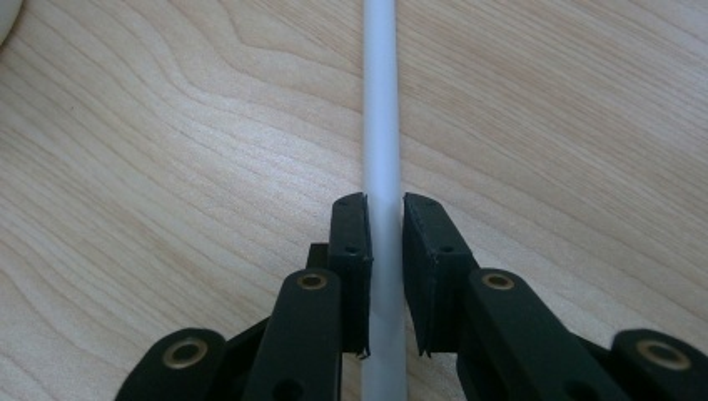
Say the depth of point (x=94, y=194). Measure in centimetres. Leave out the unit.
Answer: 12.0
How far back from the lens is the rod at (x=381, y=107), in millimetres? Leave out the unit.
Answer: 116
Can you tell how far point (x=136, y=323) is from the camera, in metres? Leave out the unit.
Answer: 0.108
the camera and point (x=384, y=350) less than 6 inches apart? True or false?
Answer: true
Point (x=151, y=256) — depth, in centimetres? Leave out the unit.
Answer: 11.4
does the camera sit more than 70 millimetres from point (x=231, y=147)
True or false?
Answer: true
